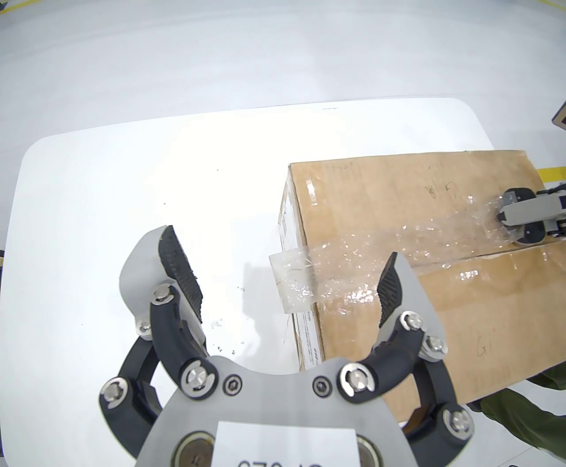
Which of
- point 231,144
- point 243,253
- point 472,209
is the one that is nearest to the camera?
point 472,209

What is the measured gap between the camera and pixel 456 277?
195 mm

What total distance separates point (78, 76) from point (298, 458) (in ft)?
6.423

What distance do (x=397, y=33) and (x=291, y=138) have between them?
1.883 meters

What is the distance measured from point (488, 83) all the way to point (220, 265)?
2.273 meters

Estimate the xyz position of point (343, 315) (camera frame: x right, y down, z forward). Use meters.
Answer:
(0.059, 0.065, 0.176)

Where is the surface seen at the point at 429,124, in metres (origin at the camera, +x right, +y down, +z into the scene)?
(0.344, -0.250, 0.445)

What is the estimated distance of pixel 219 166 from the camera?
0.391 m

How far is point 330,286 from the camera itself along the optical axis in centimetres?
17.8

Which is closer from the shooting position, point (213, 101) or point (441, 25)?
point (213, 101)

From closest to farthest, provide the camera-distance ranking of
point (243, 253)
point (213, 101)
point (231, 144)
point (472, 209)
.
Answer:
point (472, 209) < point (243, 253) < point (231, 144) < point (213, 101)

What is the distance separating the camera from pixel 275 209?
37.3 centimetres

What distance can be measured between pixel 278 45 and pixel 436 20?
4.776ft

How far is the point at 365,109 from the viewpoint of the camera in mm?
446

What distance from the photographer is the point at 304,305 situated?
0.175 meters

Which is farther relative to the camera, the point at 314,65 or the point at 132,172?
the point at 314,65

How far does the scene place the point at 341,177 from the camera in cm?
21.5

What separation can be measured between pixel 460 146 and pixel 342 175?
425 mm

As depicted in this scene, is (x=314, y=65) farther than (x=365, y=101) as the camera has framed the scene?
Yes

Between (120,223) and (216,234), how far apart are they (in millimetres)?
166

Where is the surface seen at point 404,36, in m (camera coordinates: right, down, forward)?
(0.969, -1.496, 1.435)

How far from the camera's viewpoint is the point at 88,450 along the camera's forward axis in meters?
0.252

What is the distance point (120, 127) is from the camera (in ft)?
1.303
